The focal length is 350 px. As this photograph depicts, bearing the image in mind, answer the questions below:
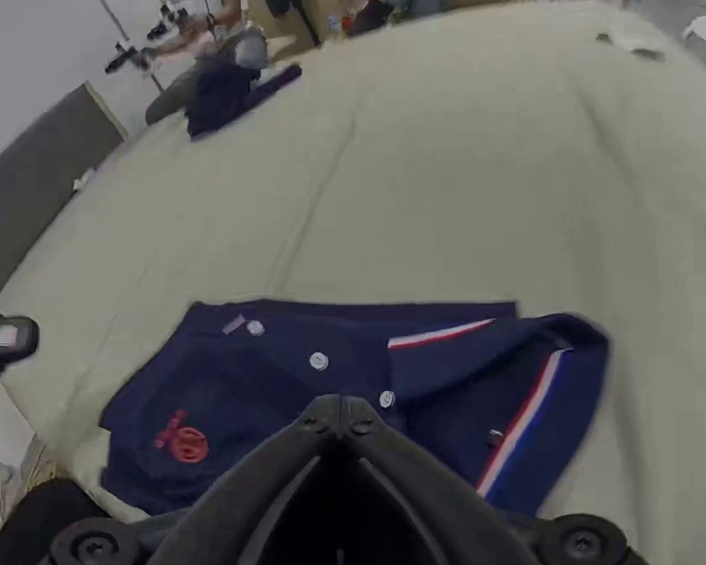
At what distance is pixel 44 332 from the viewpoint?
1.642 ft

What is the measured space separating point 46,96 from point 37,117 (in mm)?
155

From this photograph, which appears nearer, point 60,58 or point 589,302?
point 589,302

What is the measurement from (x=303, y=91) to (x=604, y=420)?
30.39 inches

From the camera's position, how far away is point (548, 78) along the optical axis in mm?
397

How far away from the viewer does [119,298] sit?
445 millimetres

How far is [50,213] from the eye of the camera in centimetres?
109.1

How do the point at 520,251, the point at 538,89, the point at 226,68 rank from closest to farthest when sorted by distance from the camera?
the point at 520,251 → the point at 538,89 → the point at 226,68

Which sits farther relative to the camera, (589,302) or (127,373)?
(127,373)

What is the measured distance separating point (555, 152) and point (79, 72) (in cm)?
195.7

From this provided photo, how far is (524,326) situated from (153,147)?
1181 millimetres

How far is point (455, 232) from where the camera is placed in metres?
0.294

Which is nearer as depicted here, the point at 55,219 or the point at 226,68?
the point at 226,68

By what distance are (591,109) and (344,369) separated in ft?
1.317

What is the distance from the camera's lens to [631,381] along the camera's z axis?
0.169m

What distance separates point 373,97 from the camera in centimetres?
53.4

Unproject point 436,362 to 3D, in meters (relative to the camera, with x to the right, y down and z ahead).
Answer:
(0.051, 0.049, 0.210)

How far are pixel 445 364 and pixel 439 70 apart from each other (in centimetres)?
51.9

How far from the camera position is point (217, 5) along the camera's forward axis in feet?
3.769

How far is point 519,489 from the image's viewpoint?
0.152 m

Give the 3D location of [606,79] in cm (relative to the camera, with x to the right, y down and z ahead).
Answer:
(35.6, -26.8, 35.2)

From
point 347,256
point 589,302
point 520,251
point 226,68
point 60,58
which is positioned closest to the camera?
point 589,302

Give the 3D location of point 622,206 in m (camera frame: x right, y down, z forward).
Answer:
(0.230, -0.059, 0.240)
